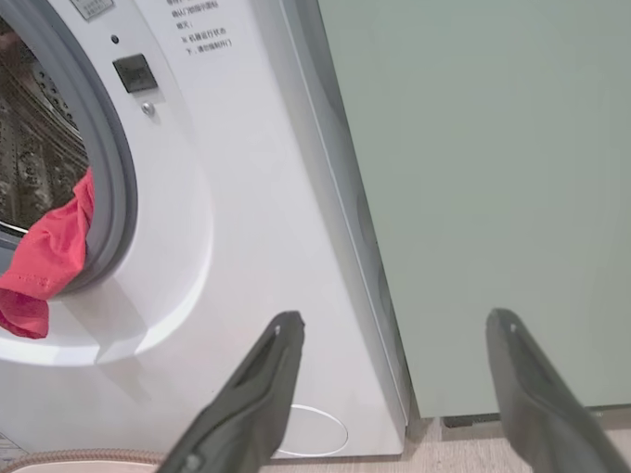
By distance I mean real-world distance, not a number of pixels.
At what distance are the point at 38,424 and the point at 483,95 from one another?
0.682 meters

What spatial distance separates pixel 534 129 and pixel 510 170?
0.033 meters

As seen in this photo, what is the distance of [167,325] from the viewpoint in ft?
1.579

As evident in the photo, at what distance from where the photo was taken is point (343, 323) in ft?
1.396

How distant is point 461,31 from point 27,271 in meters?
0.393

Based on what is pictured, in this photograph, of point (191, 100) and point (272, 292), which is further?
point (272, 292)

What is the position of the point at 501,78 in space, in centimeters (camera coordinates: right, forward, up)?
(12.2, 29.6, 10.5)

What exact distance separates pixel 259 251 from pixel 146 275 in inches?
5.35

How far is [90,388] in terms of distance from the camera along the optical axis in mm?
561

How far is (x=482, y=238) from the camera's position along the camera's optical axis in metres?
0.362

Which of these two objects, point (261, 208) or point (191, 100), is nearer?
point (191, 100)

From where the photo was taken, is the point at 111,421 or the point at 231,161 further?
the point at 111,421

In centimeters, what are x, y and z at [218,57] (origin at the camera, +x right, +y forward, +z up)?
(-5.9, 31.3, 11.2)

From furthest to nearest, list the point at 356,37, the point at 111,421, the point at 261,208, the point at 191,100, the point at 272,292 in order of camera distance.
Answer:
the point at 111,421
the point at 272,292
the point at 261,208
the point at 191,100
the point at 356,37

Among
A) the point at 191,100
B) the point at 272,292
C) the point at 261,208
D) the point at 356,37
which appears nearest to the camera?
the point at 356,37

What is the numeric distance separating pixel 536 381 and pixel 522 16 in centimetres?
26.9

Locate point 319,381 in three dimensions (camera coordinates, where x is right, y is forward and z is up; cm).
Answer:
(0.5, 48.1, -15.6)

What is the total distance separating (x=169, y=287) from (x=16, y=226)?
0.854 feet

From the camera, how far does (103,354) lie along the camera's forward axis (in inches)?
20.90

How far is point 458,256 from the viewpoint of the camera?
375 millimetres

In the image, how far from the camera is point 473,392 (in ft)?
1.537

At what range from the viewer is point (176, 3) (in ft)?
0.988

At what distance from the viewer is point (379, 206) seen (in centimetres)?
36.4
